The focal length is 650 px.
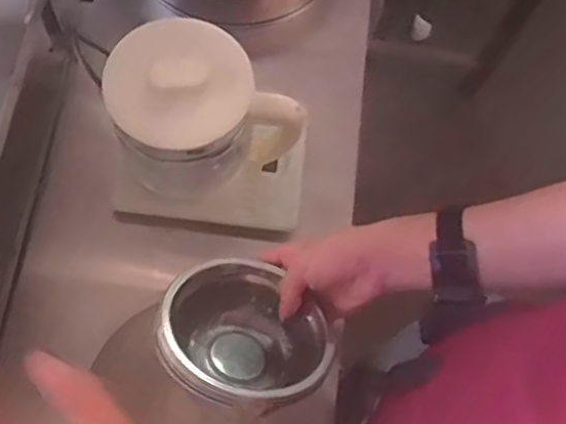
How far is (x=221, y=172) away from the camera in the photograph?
2.633 ft

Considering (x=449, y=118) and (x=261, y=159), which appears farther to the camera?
(x=449, y=118)

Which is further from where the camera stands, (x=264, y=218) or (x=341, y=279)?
(x=264, y=218)

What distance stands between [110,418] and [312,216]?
1.949 feet

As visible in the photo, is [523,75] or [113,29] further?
[523,75]

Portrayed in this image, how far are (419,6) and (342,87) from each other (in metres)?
1.26

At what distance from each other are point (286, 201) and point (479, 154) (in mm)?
1447

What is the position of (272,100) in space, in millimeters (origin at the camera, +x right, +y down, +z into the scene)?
(-12, -120, 705)

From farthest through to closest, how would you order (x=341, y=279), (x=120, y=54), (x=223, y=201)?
(x=223, y=201) > (x=120, y=54) > (x=341, y=279)

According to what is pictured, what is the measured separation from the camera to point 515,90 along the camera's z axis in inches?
81.82

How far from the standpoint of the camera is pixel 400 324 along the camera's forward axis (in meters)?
0.99

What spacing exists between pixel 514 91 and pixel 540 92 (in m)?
0.09

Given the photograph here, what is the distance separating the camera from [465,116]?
6.852 feet

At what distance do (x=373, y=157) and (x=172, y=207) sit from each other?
137.1 cm

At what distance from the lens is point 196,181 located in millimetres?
799

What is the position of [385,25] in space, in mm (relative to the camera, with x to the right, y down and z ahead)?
(283, -519, 1815)

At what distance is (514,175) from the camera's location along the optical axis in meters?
2.16

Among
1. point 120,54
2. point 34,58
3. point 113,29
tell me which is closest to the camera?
point 120,54

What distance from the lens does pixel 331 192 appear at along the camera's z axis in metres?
0.94

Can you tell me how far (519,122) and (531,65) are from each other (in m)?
0.18

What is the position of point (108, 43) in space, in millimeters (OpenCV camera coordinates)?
(-282, -273, 1040)

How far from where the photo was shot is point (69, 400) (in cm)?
36.2

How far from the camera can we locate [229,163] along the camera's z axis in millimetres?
798
